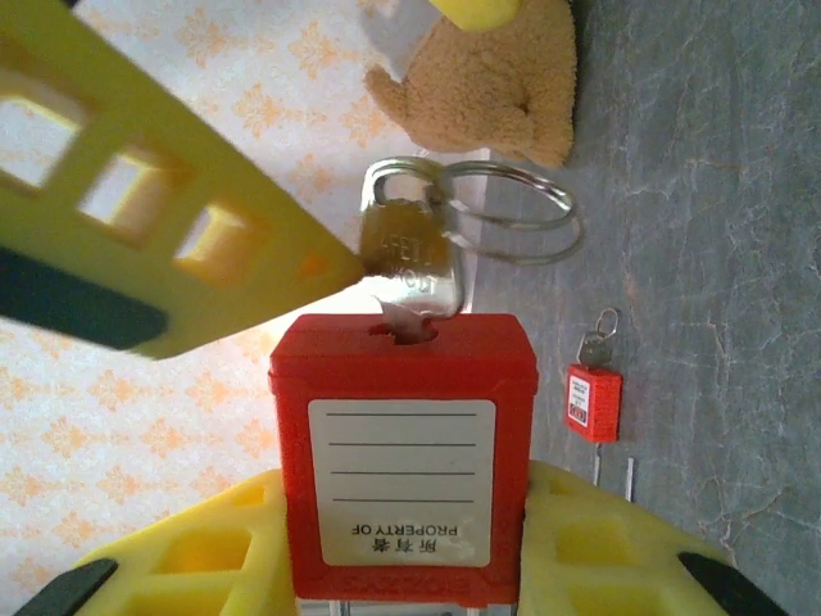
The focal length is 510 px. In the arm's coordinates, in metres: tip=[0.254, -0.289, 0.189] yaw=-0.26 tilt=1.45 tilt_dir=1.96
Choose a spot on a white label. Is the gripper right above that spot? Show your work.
White label: at (403, 451)
Where the gripper would land: right of the image
Error right in the image ≈ 0.024 m (as if seen from straight overhead; perspective puts the point's pixel left of the landing spot)
Error up in the image ≈ 0.004 m
Image right, in the arm's axes = (cos(yaw), sin(yaw)) = (cos(-0.26), sin(-0.26)) = (0.966, -0.257)
Image up, in the arm's axes = (-sin(yaw), cos(yaw)) = (0.257, 0.966)
Move = error right * image right + error up * image up = 0.024 * (0.966, -0.257) + 0.004 * (0.257, 0.966) = (0.024, -0.002) m
Target = tip + move = (0.254, -0.289) + (0.024, -0.002) = (0.278, -0.291) m
Distance to move = sqrt(0.024^2 + (-0.002)^2) = 0.024 m
Lined up (within 0.02 m)? 0.024 >= 0.02, so no
